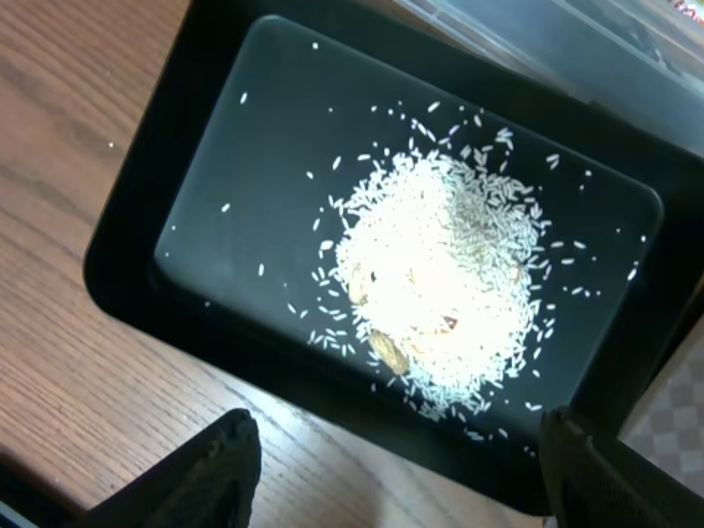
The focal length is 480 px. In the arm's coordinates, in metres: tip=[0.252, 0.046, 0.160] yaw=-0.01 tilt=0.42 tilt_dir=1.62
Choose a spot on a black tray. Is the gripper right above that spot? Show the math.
Black tray: at (321, 59)
Going straight down, the gripper lands at: (400, 316)
Offset right in the picture ≈ -0.045 m
Offset up in the picture ≈ 0.140 m
Picture right, in the arm's axes = (cos(yaw), sin(yaw)) = (cos(-0.01), sin(-0.01)) = (1.000, -0.010)
Picture up, in the arm's axes = (-sin(yaw), cos(yaw)) = (0.010, 1.000)
Move = offset right × picture right + offset up × picture up = -0.045 × (1.000, -0.010) + 0.140 × (0.010, 1.000) = (-0.044, 0.140) m
Goal = tip + move = (0.252, 0.046) + (-0.044, 0.140) = (0.208, 0.186) m
Length of the move = √((-0.044)² + 0.140²) = 0.147 m
Lined up (within 0.02 m)? 0.147 ≥ 0.02, so no
